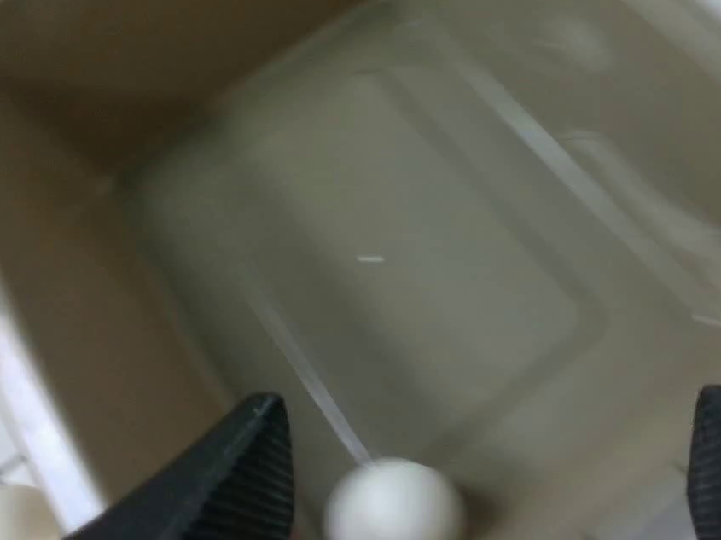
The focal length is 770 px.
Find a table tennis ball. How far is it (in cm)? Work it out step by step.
Pixel: (394, 502)
Edges: (329, 499), (460, 499)
Size in pixels = 460 - 329 = 131 px
Actual size ≈ 4.7 cm
Distance = focal length × actual size / size in pixels = 770 × 4.7 / 131 = 27.6 cm
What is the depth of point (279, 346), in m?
0.31
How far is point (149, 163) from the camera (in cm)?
35.9
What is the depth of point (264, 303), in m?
0.32
